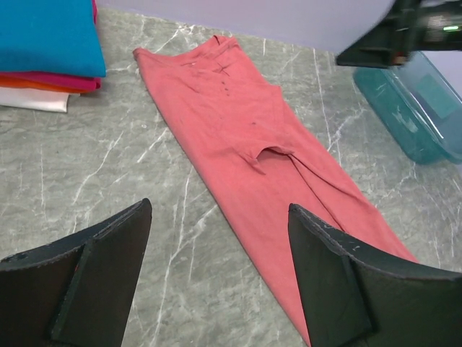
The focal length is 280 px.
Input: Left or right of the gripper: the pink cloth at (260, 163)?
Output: right
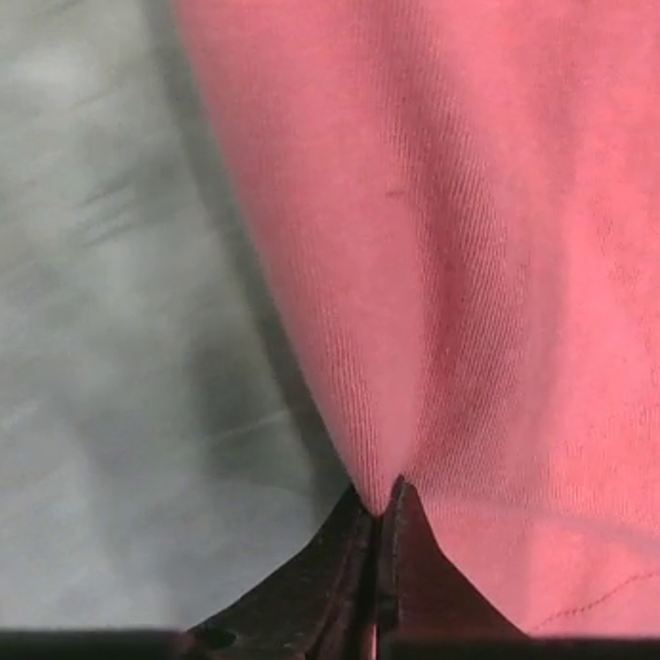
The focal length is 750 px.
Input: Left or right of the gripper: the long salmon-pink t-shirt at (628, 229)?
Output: right
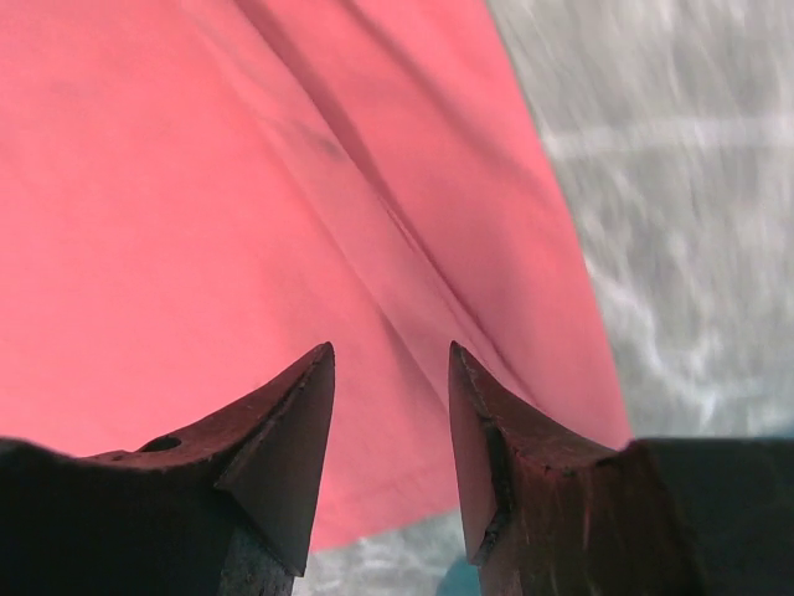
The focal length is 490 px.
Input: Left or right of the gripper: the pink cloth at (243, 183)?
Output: left
